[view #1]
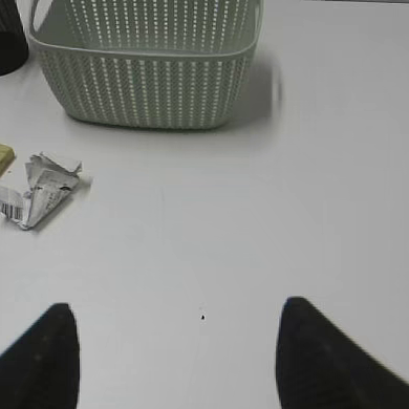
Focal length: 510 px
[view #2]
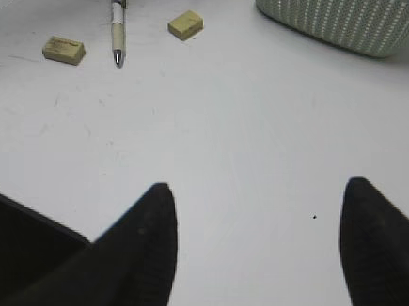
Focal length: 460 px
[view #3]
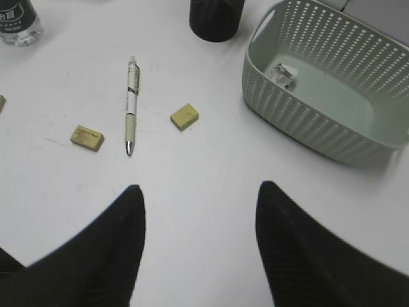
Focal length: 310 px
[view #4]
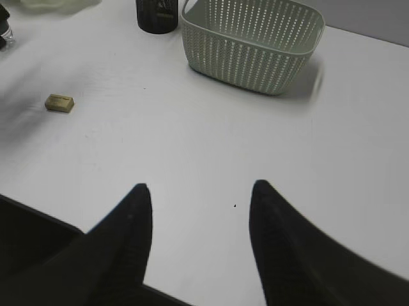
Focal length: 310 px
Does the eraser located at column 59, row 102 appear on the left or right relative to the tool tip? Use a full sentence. The eraser located at column 59, row 102 is positioned to the gripper's left.
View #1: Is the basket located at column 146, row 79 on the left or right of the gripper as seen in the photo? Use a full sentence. Relative to my fingers, the basket located at column 146, row 79 is on my left.
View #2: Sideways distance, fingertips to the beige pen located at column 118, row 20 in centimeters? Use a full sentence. The left/right gap between the gripper fingers and the beige pen located at column 118, row 20 measures 13.9 centimetres to the left.
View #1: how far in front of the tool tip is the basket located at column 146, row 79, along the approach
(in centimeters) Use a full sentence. Along the gripper's pointing direction, the basket located at column 146, row 79 lies ahead of the fingertips by 36.3 centimetres.
